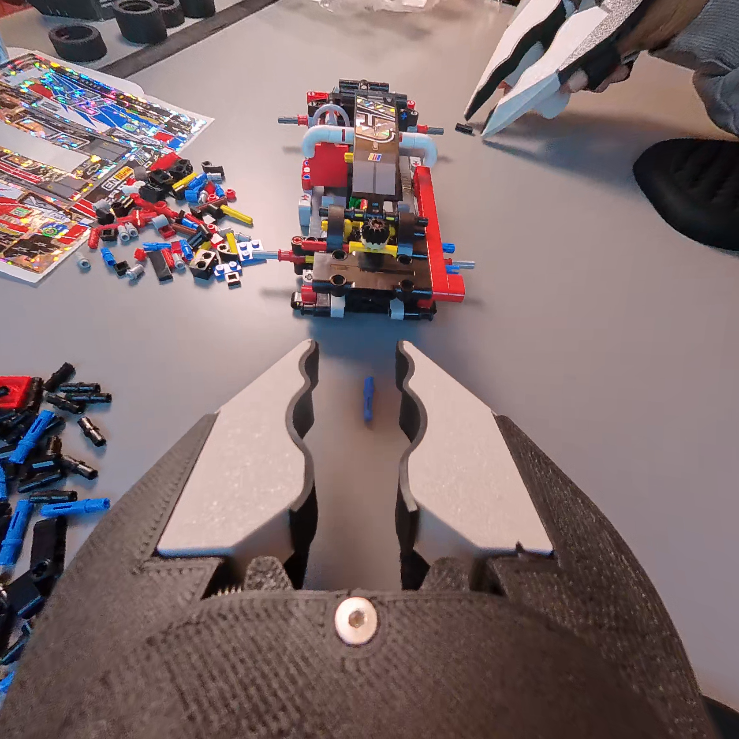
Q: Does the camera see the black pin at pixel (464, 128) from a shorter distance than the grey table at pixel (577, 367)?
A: no
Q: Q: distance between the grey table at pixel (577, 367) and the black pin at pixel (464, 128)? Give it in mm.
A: 251 mm
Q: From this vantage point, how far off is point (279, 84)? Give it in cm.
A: 34.7 cm
